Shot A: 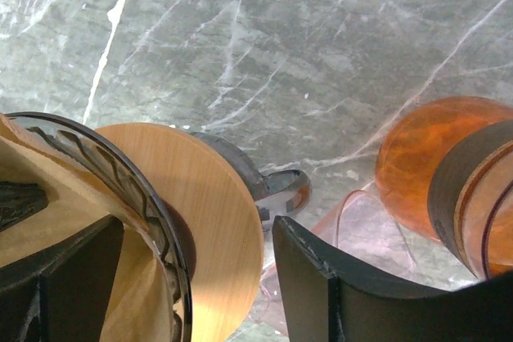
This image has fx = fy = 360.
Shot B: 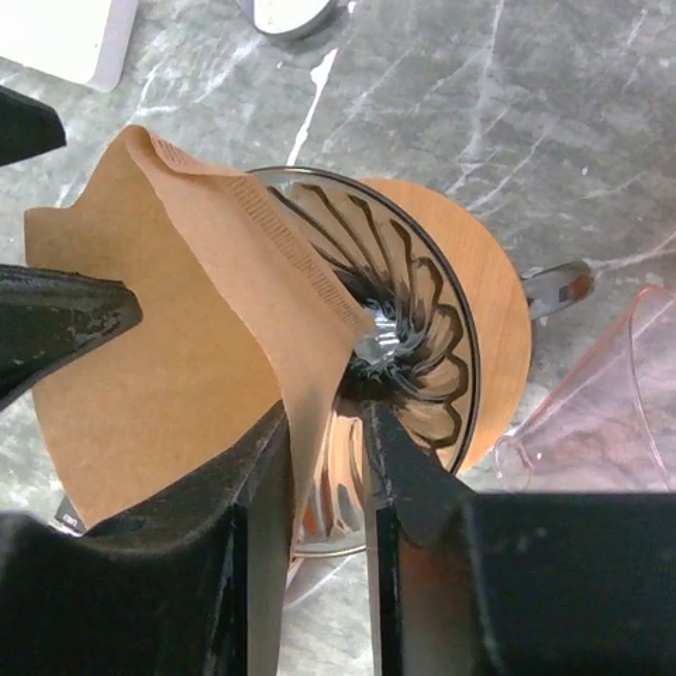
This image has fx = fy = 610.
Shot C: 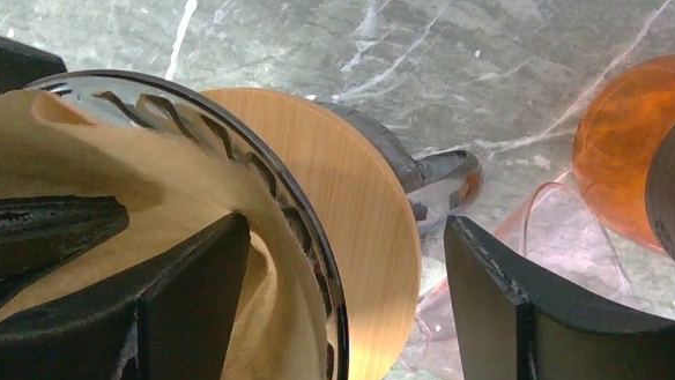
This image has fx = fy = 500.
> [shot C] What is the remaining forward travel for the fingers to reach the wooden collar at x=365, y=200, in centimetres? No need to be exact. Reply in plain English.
About 1 centimetre, forward only.
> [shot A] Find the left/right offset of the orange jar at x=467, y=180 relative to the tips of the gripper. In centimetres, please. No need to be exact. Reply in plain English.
Just about 10 centimetres right.
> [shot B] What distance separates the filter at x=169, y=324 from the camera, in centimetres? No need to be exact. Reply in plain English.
It's roughly 16 centimetres from the lens.
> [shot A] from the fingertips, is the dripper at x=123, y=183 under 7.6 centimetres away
Yep
